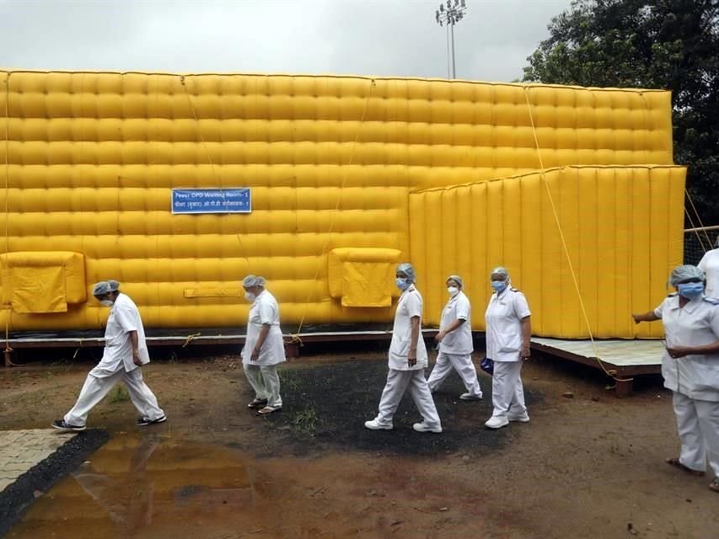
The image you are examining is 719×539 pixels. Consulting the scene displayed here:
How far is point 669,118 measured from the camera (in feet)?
34.7

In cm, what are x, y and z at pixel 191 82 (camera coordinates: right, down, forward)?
(-270, -301, 971)

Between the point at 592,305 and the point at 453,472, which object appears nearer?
the point at 453,472

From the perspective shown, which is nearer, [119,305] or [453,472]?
[453,472]

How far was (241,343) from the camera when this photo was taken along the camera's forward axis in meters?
9.73

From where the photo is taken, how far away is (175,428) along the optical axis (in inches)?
242

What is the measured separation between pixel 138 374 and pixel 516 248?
547 cm

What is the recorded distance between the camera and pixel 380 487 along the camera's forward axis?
4.55m

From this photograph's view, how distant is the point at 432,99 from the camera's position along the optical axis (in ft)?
33.5

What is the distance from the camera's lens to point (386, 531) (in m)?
3.84

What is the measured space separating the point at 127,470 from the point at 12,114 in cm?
700

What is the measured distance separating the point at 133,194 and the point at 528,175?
6.12 m

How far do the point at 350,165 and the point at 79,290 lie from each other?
187 inches

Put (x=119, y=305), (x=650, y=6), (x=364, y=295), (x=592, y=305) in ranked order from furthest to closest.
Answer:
(x=650, y=6)
(x=364, y=295)
(x=592, y=305)
(x=119, y=305)

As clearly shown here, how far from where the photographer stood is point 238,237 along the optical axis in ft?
32.2

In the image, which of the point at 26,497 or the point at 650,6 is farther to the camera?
the point at 650,6

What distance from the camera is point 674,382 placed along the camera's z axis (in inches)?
177

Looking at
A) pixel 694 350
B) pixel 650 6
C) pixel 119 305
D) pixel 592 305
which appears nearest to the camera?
pixel 694 350

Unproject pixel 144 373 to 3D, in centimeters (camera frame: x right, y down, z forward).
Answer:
(-317, 153, 887)

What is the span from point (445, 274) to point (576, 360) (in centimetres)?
276

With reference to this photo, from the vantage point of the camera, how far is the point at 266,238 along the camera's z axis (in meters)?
9.88

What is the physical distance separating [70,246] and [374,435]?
21.0 ft

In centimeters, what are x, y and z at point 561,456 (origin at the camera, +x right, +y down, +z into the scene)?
(170, 158, 513)
